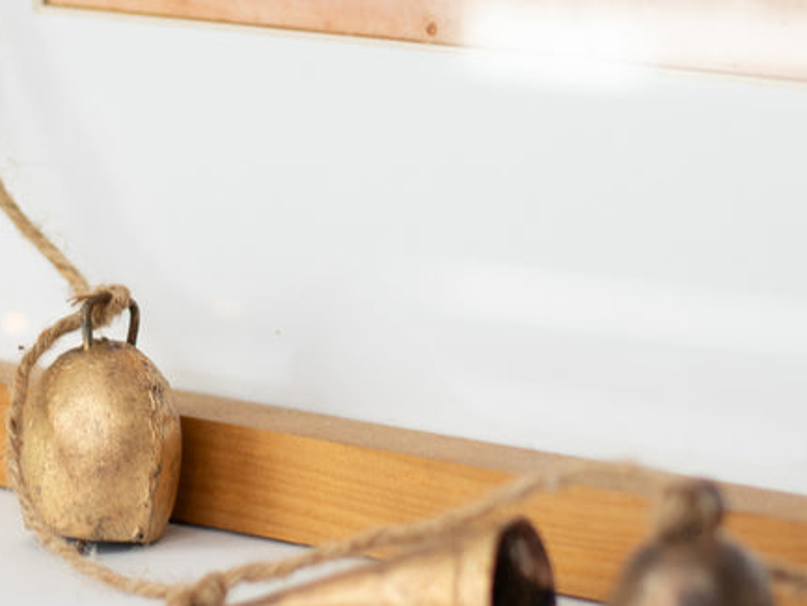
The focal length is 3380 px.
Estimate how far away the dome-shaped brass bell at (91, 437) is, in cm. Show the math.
Endpoints: (92, 301), (91, 543)
True span ≈ 5.6 cm
Span in the image = sqrt((92 - 91)^2 + (543 - 301)^2) = 242 px
Distance from the camera = focal length * true span / span in the image = 3380 * 5.6 / 242 = 78.2 cm
